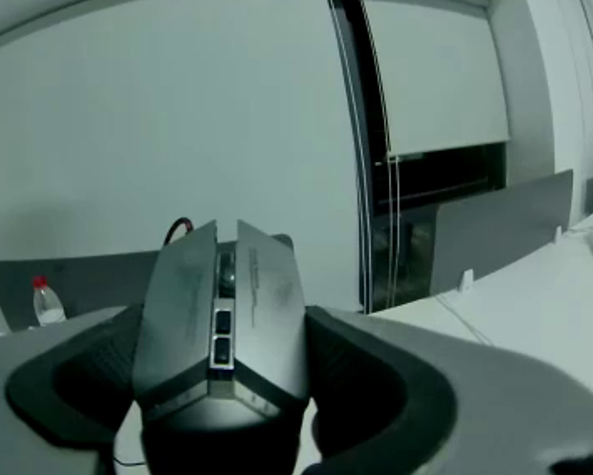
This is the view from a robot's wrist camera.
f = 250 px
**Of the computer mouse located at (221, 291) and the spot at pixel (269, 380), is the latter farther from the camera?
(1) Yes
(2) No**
2

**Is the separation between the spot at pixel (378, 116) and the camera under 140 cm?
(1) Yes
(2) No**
1

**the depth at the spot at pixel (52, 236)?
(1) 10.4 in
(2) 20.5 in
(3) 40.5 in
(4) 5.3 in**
2

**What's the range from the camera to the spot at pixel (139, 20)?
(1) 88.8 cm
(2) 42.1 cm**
2

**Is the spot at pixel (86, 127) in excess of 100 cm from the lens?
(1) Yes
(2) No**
2

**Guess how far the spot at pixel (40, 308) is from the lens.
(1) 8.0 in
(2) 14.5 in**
2

